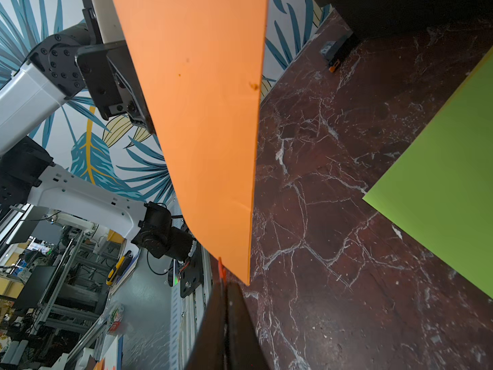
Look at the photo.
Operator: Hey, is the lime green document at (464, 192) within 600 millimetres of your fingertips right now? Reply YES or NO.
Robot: YES
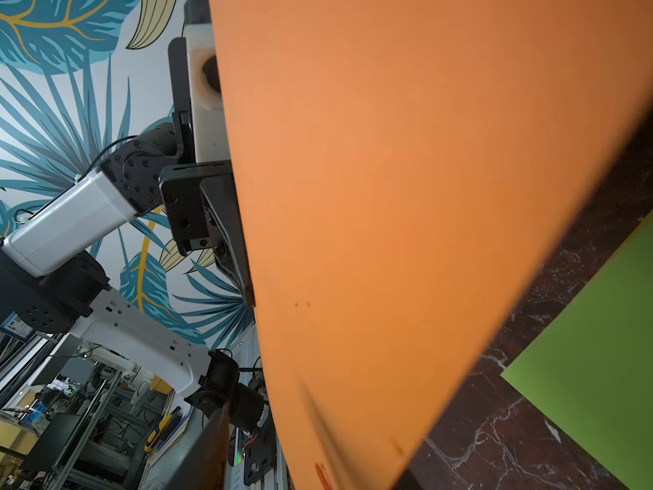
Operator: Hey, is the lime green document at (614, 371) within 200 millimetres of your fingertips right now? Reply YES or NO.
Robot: NO
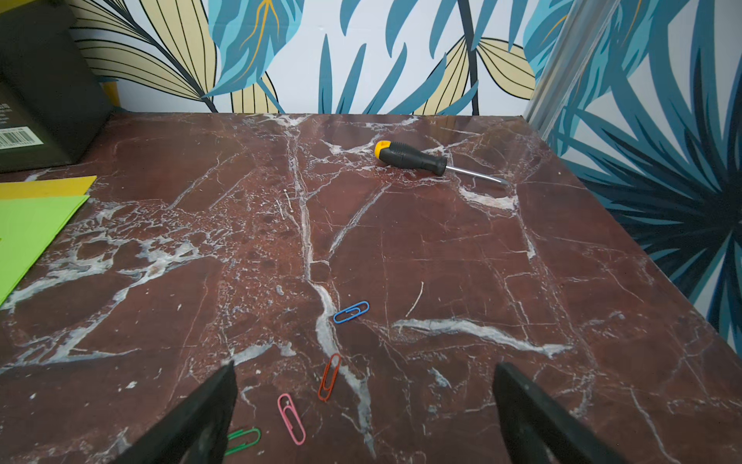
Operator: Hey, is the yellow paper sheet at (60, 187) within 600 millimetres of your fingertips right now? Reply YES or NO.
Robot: YES
